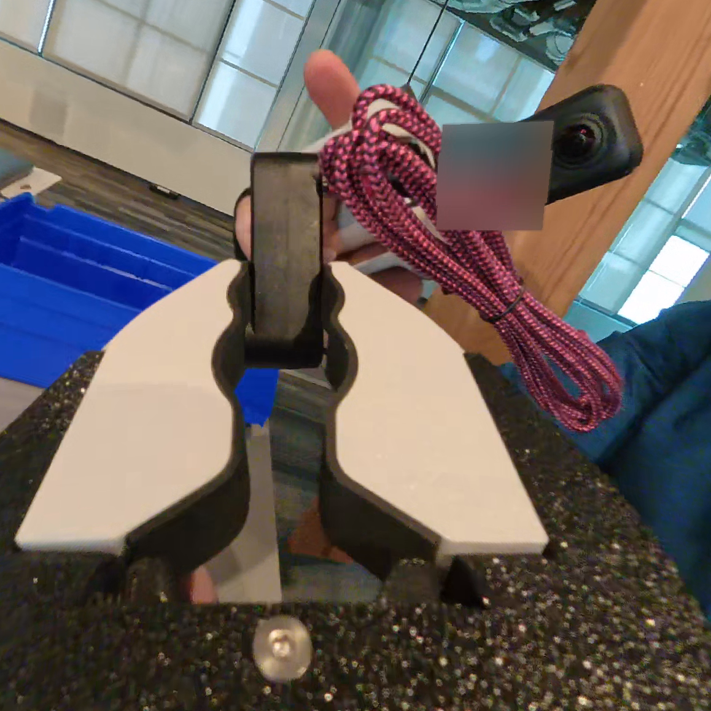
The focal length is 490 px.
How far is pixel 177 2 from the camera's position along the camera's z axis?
4.200 m

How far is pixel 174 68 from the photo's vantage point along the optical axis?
14.577ft

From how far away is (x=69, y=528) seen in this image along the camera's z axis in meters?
0.062

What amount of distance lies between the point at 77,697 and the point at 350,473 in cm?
4.0

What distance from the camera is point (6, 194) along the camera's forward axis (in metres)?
0.535

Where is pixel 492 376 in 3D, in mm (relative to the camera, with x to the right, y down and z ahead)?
(23, 3, 93)

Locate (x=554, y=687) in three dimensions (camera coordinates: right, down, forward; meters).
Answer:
(0.018, 0.030, 0.053)

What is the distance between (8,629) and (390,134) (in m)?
0.118

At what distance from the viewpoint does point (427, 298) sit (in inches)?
42.54

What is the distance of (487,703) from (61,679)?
0.040 metres

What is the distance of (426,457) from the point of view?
7.8 centimetres

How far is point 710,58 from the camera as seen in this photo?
0.790 m

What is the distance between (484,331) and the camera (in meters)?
0.932

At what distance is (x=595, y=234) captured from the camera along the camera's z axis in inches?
35.11

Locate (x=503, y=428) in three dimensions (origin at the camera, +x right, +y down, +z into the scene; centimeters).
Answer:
(2.2, 1.1, 8.3)
